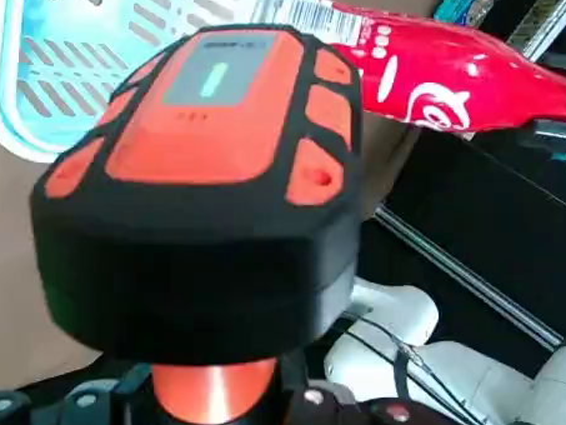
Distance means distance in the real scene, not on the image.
Calculate the distance from the point at (225, 263) to the point at (141, 246).
around 0.5 inches
Give me the direct distance from the point at (422, 139) to the point at (527, 44).
around 18.5 inches
Is the point at (188, 86) farther from the camera than the point at (225, 263), or is it the other way around?
the point at (188, 86)
Do you think the point at (85, 18) or the point at (527, 44) is closer to the camera?
the point at (85, 18)
Measure the straight-line distance from the point at (188, 86) to the point at (85, 18).
around 16.9 inches
